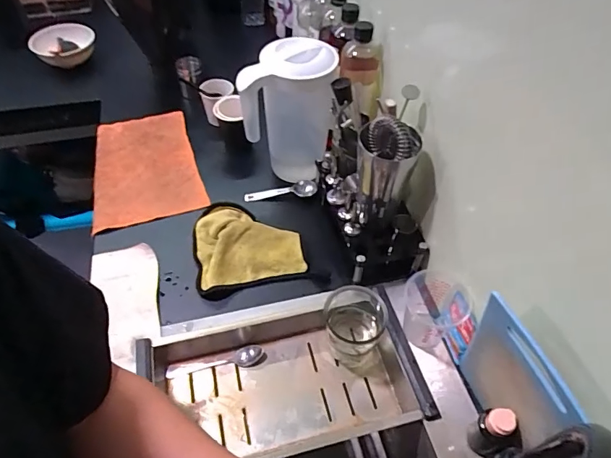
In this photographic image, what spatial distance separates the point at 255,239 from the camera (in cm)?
71.2

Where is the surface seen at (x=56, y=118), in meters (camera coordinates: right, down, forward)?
(-0.590, -0.261, 1.016)

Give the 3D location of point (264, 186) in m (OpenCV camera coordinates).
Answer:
(-0.081, -0.084, 0.839)

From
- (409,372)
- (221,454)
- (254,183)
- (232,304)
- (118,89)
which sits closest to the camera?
(221,454)

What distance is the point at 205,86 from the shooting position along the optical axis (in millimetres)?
906

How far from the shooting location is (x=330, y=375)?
2.132ft

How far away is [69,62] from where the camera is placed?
100.8cm

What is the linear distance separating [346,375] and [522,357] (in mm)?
298

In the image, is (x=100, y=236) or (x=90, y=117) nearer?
(x=100, y=236)

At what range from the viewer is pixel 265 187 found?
84.0 centimetres

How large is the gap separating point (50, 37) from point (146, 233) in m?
0.62

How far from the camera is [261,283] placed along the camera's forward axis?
2.277 ft

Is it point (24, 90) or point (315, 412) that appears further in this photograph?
point (24, 90)

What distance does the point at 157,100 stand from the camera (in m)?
1.03

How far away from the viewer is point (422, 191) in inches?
27.95

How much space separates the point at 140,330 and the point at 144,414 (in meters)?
0.26

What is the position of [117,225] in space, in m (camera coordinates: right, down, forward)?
(-0.322, -0.007, 0.736)

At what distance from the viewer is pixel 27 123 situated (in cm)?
104.6

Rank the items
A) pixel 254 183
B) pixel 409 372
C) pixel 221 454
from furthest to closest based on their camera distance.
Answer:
pixel 254 183 → pixel 409 372 → pixel 221 454

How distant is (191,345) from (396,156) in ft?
1.34

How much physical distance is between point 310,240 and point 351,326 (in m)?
0.20

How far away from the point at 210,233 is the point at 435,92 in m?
0.42

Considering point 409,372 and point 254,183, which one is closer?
point 409,372
